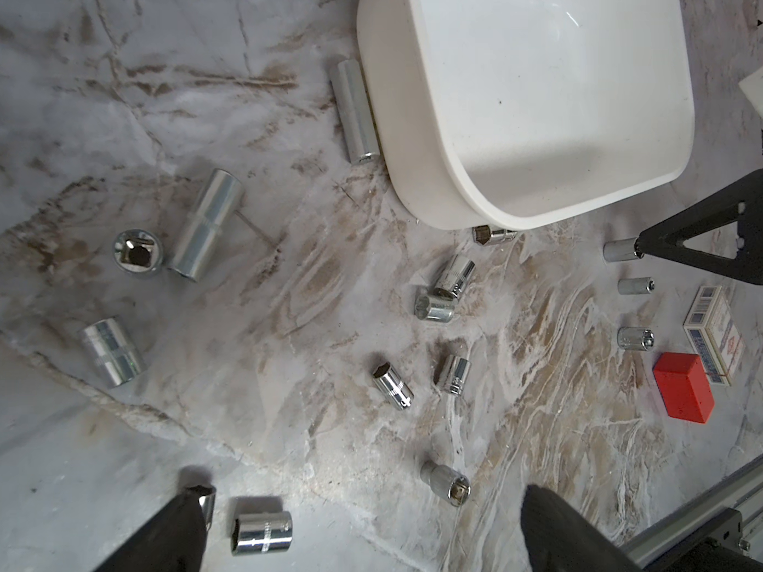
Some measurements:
From the camera, how far is the short socket seen at 262,534?
A: 8 cm
B: 17 cm
-> B
Tell me how long the short socket seen at 262,534 is, end to end.
A: 6 cm
B: 3 cm
-> B
